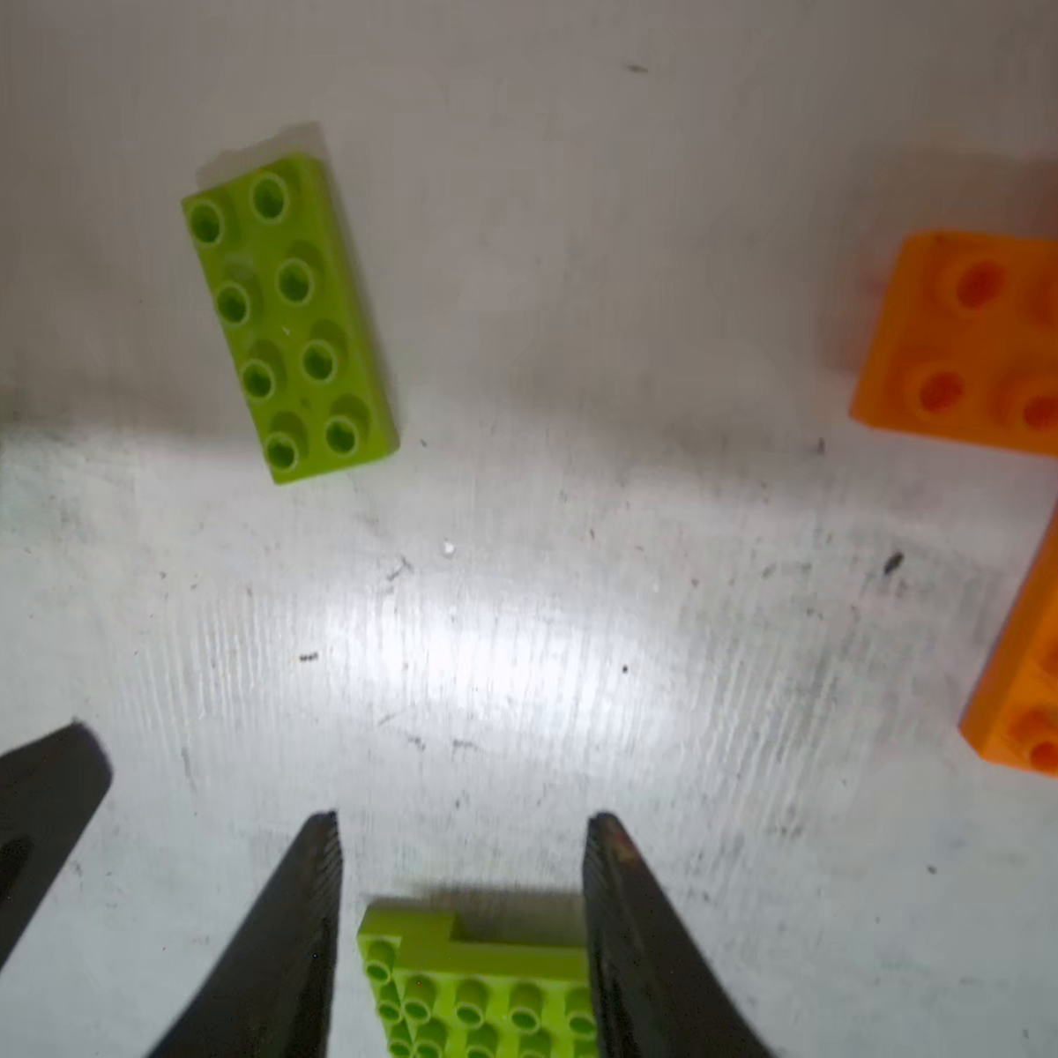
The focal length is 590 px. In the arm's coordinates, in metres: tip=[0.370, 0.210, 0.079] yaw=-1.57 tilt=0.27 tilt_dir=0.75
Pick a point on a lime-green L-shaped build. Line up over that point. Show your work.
Lime-green L-shaped build: at (476, 983)
Spot straight below the gripper: (516, 644)
Error right in the picture ≈ -0.007 m
Error up in the picture ≈ -0.099 m
Picture right, in the arm's axes = (cos(yaw), sin(yaw)) = (cos(-1.57), sin(-1.57)) = (0.001, -1.000)
Picture up, in the arm's axes = (-sin(yaw), cos(yaw)) = (1.000, 0.001)
Move = error right × picture right + error up × picture up = -0.007 × (0.001, -1.000) + (-0.099) × (1.000, 0.001) = (-0.099, 0.007) m
Goal = tip + move = (0.370, 0.210) + (-0.099, 0.007) = (0.271, 0.217) m
Length of the move = √((-0.099)² + 0.007²) = 0.099 m
Lined up before the move (within 0.02 m)? 0.099 ≥ 0.02, so no
